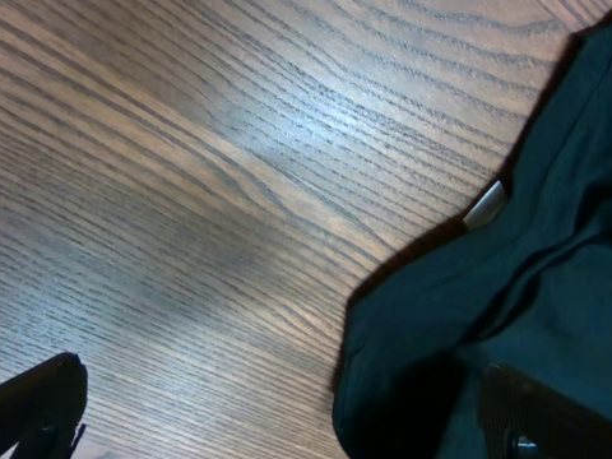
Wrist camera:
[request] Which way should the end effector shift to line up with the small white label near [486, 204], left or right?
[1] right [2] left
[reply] [1] right
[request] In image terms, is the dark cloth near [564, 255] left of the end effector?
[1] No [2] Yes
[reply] [1] No
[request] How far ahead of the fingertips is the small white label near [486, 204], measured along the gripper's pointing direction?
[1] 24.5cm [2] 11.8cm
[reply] [2] 11.8cm
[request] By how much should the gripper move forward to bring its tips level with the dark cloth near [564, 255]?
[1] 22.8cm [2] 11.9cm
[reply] [2] 11.9cm
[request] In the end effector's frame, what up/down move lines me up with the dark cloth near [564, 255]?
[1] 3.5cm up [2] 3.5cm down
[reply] [2] 3.5cm down
